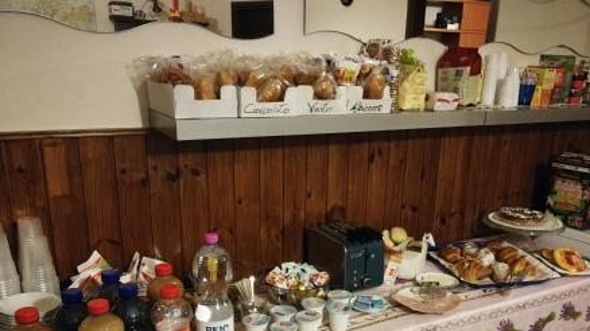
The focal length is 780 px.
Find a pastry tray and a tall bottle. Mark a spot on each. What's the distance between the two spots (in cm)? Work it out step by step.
Pastry tray: at (489, 281), depth ≈ 223.2 cm
Tall bottle: at (213, 304), depth ≈ 181.7 cm
Difference across the image ≈ 73.0 cm
Depth difference = 223.2 − 181.7 = 41.5 cm
Straight-line distance = √(difference across the image² + depth difference²) = √(73.0² + 41.5²) = 84.0 cm
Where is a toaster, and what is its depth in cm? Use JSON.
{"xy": [346, 254], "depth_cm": 204.0}
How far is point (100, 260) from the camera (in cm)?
192.0
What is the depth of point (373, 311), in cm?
201.6
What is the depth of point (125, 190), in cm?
192.7
